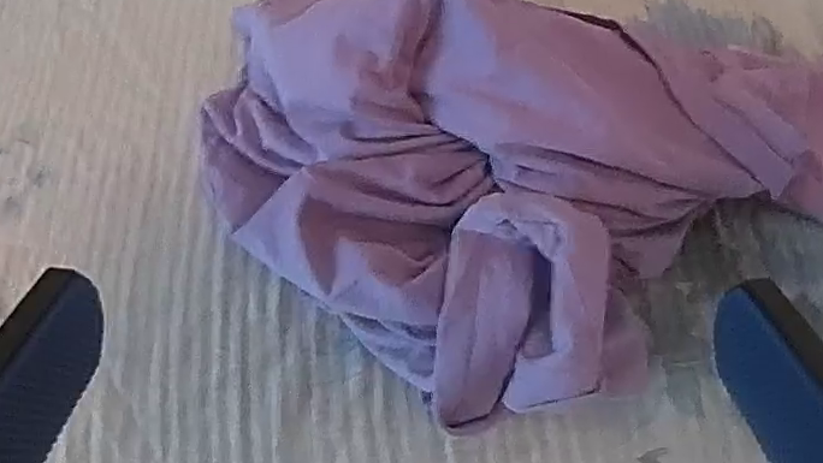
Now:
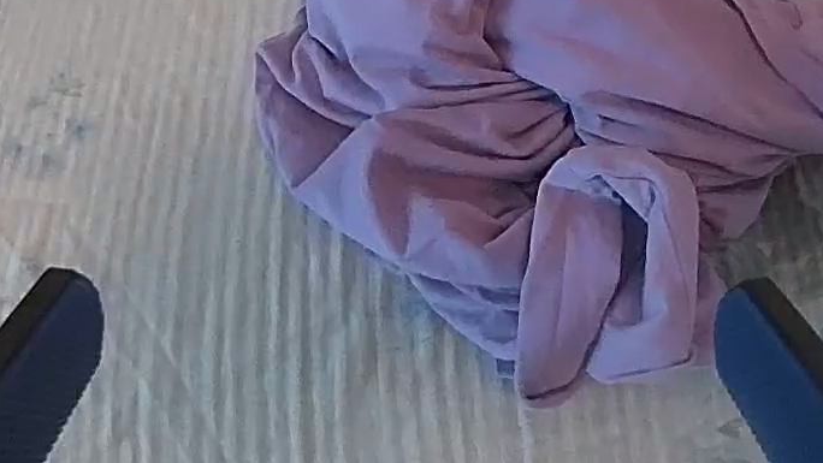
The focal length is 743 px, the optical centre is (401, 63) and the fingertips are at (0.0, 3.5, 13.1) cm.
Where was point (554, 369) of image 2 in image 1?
[471, 400]
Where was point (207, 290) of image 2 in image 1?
[154, 328]
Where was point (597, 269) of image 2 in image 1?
[508, 308]
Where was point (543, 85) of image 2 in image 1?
[463, 138]
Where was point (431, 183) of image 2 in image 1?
[357, 228]
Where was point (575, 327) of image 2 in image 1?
[488, 361]
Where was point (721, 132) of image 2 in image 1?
[633, 179]
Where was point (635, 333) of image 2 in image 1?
[545, 367]
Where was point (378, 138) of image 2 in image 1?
[308, 186]
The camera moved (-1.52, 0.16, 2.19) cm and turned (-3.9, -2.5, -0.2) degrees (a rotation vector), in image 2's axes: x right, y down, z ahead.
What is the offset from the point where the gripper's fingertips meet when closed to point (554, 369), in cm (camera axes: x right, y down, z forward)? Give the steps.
Same point in image 1: (471, 400)
Lens distortion: too large to triangulate
Depth ≈ 22.8 cm
Right of the camera ≈ 5.1 cm
Down from the camera ≈ 10.1 cm
Offset = (right, down, depth) − fingertips = (5.1, 10.1, 22.8) − (0.0, 3.5, 13.1) = (5.1, 6.6, 9.7) cm
Is that point where the fingertips would close? no
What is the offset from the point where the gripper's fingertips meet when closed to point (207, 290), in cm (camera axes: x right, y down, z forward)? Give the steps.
Same point in image 1: (154, 328)
Lens distortion: too large to triangulate
Depth ≈ 27.7 cm
Right of the camera ≈ -7.7 cm
Down from the camera ≈ 9.0 cm
Offset = (right, down, depth) − fingertips = (-7.7, 9.0, 27.7) − (0.0, 3.5, 13.1) = (-7.7, 5.5, 14.6) cm
Is that point where the fingertips would close? no
